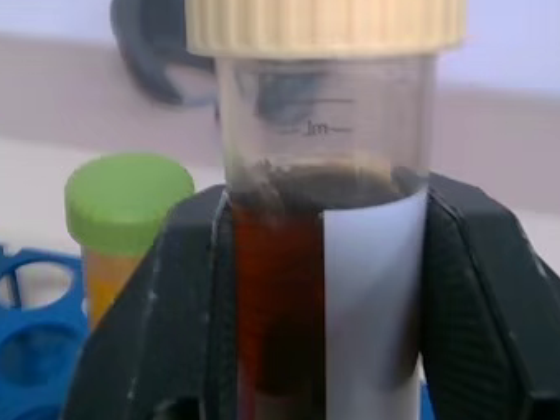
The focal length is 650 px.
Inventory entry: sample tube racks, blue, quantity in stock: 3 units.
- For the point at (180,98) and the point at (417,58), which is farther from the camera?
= point at (180,98)
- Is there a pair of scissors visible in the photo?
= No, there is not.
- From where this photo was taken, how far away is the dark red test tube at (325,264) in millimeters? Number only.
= 76
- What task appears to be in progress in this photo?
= A gripper appears to be handling a capped tube of dark liquid near a blue rack.
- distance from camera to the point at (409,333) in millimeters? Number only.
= 84
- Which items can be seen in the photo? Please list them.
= Two capped tubes, a blue rack, dark gripper fingers, a blurred grey object
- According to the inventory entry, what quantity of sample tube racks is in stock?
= 3 units
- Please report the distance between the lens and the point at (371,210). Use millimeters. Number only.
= 75
